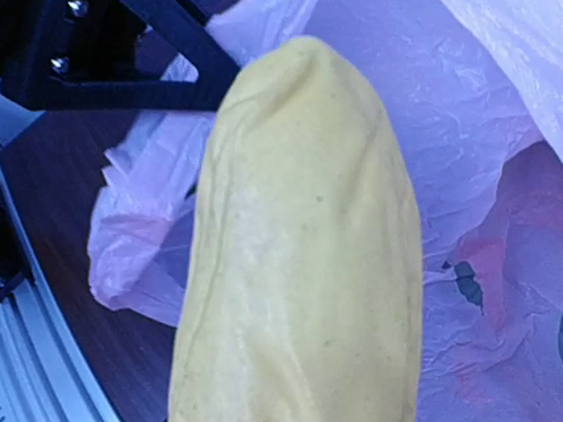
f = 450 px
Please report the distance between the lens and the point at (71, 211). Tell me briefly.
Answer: The point at (71, 211) sits about 42.9 centimeters away.
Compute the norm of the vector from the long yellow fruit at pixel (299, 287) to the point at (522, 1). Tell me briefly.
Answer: Close to 11.8 centimeters.
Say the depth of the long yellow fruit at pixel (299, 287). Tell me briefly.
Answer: The long yellow fruit at pixel (299, 287) sits about 6.1 centimeters away.
